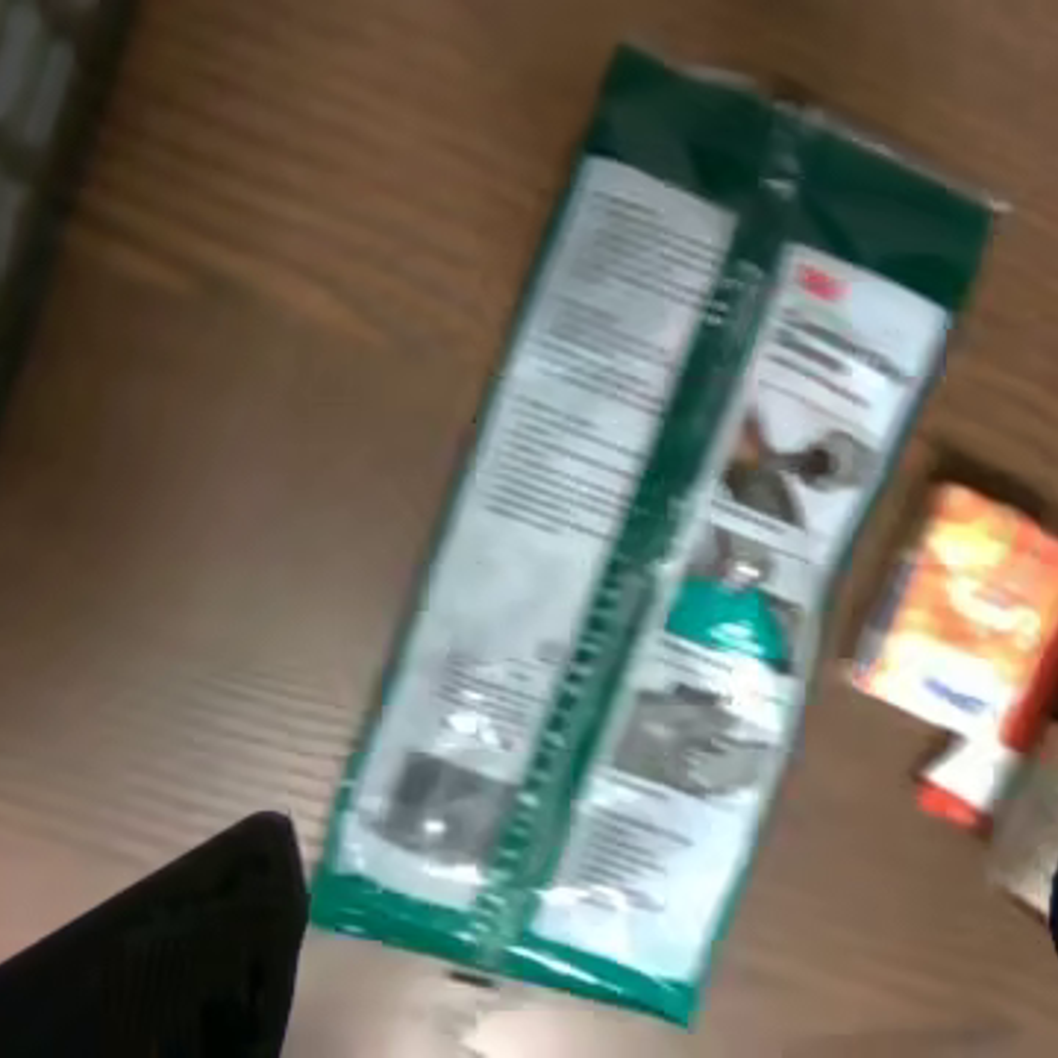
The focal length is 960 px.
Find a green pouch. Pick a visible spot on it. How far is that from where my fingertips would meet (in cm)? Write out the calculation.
Where the fingertips would meet: pixel (661, 867), depth ≈ 9.5 cm
Green pouch: pixel (759, 260), depth ≈ 30.5 cm
Forward = object depth − fingertip depth = 30.5 − 9.5 = 21.0 cm
Right of the fingertips ≈ 2.9 cm
Down from the fingertips ≈ -12.0 cm
Total distance = √(forward² + right² + down²) = √(21.0² + 2.9² + (-12.0)²) = 24.4 cm
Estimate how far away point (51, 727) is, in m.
0.293
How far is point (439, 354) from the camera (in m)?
0.304
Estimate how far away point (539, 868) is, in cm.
30.7
